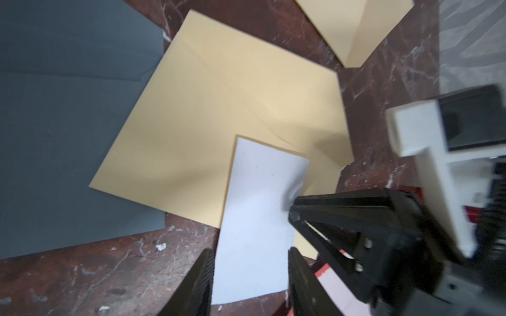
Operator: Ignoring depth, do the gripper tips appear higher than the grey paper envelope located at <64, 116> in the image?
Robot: no
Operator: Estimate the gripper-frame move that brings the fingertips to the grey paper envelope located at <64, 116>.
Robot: 4.1 inches to the left, 2.5 inches up, 1.3 inches forward
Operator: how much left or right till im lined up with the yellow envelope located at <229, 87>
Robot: 0.7 inches to the left
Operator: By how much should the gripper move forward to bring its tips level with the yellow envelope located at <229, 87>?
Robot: 3.7 inches
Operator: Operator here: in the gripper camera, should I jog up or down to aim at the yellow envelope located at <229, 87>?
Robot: up
